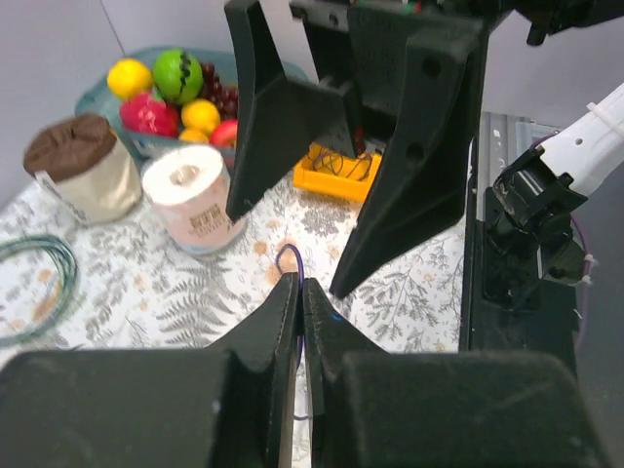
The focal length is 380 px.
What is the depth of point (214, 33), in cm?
72.1
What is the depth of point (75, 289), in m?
0.519
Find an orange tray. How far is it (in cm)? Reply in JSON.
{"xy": [319, 180], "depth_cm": 57.1}
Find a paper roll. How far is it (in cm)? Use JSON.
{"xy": [185, 182], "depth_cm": 48.0}
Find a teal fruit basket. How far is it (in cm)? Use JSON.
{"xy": [98, 101], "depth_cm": 65.0}
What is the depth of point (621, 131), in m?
0.363
